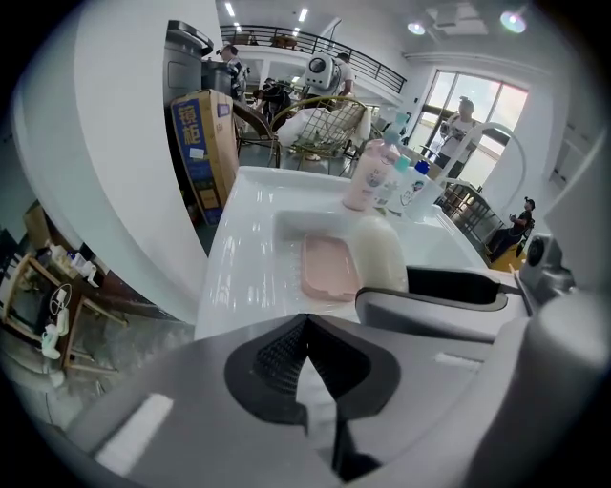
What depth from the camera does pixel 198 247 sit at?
529mm

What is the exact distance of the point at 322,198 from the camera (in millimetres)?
288

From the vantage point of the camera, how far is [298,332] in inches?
3.50

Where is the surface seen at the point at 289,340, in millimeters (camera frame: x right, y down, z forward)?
(-10, 59, 79)

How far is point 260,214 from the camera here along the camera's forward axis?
209 millimetres

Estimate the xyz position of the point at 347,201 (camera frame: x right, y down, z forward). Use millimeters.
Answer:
(85, -91, 287)

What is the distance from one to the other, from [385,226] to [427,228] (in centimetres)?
41.5

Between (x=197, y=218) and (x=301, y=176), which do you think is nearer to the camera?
(x=301, y=176)

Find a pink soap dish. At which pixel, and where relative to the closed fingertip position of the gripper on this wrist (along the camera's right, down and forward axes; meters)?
(329, 266), offset (0.028, -0.021, 0.105)

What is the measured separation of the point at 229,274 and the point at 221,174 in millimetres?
660

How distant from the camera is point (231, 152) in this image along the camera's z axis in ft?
2.61

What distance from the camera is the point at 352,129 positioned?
0.66 metres

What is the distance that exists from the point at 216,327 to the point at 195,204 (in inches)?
34.80

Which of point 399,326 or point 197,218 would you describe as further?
point 197,218

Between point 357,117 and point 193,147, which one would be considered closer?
point 193,147

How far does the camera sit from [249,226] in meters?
0.18

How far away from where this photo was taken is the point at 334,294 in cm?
17.7

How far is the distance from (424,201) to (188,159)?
87.4cm
